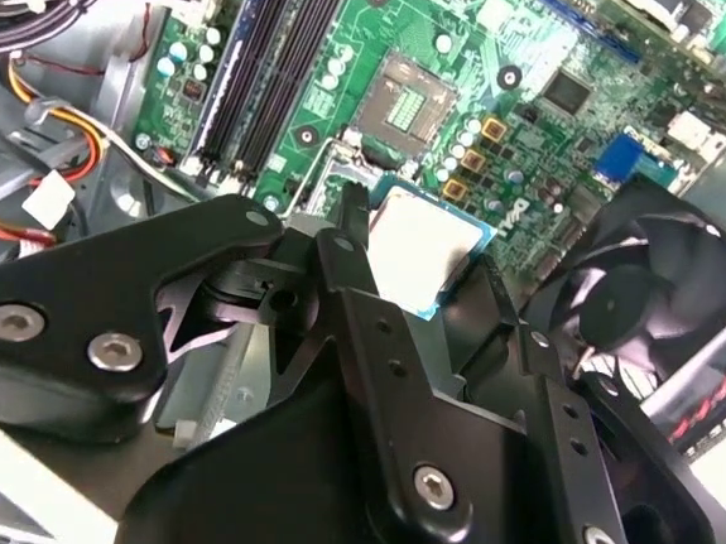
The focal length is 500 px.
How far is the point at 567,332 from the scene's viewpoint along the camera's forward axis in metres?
0.224

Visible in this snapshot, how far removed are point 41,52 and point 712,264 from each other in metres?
0.314

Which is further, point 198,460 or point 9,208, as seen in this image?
point 9,208

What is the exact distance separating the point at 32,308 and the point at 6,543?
176 mm

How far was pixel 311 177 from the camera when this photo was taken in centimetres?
27.2

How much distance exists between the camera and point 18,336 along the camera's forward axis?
2.44 inches

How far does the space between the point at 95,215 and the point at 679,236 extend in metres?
0.298

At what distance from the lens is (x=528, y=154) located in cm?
26.5

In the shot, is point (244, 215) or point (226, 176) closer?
point (244, 215)

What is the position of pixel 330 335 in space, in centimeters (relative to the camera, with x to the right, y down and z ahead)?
(-0.6, 1.1, 9.0)

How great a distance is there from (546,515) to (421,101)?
0.714ft

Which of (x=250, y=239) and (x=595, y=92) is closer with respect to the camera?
(x=250, y=239)

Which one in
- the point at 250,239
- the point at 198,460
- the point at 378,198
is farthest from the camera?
the point at 378,198

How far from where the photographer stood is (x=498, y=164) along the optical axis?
268mm

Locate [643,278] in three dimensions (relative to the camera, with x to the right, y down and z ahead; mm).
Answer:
(109, 2, 190)

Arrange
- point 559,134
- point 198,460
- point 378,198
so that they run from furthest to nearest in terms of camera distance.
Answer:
point 559,134, point 378,198, point 198,460

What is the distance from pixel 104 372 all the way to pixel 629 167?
0.881ft

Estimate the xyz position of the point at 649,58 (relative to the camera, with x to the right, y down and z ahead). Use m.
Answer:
(0.125, -0.093, 0.213)

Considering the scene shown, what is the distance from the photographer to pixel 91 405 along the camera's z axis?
0.199 ft

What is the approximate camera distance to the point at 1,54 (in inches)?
7.48

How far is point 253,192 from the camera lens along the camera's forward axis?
0.907ft

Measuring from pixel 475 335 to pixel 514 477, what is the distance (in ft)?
0.182

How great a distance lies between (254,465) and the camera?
0.205 feet
